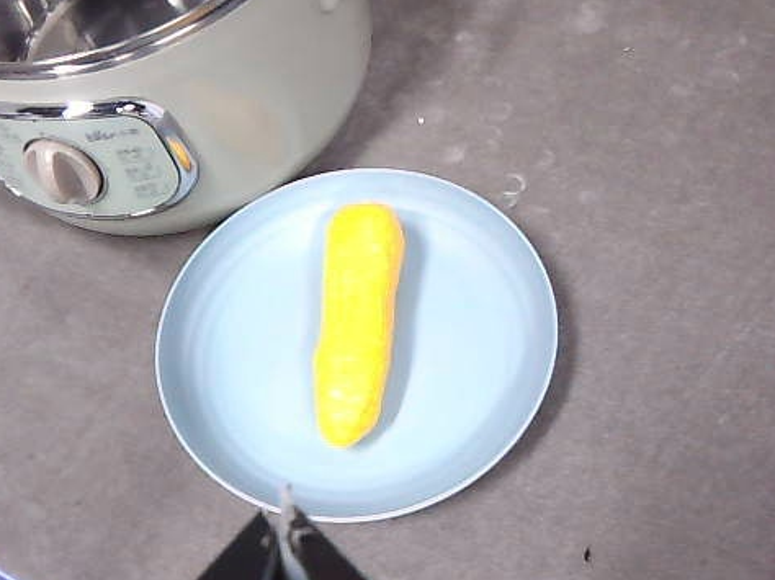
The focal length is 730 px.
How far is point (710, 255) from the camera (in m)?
0.371
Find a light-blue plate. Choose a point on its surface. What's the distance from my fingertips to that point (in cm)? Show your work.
Where the fingertips would meet: at (280, 527), depth ≈ 13.4 cm
Light-blue plate: at (481, 339), depth ≈ 37.2 cm
Forward = object depth - fingertip depth = 37.2 - 13.4 = 23.8 cm
Right of the fingertips ≈ 10.1 cm
Down from the fingertips ≈ -4.9 cm
Distance = sqrt(forward^2 + right^2 + down^2) = sqrt(23.8^2 + 10.1^2 + (-4.9)^2) = 26.3 cm
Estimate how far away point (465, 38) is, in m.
0.473
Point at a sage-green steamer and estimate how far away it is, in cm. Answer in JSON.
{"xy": [252, 110], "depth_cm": 37.0}
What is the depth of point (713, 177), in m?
0.390
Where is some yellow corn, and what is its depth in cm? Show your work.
Position in the image: (357, 321)
Opposite edges: (344, 448), (369, 203)
Apparent span = sqrt((369 - 344)^2 + (448 - 203)^2) = 246 px
True span ≈ 12.8 cm
Depth = focal length * true span / apparent span = 730 * 12.8 / 246 = 38.0 cm
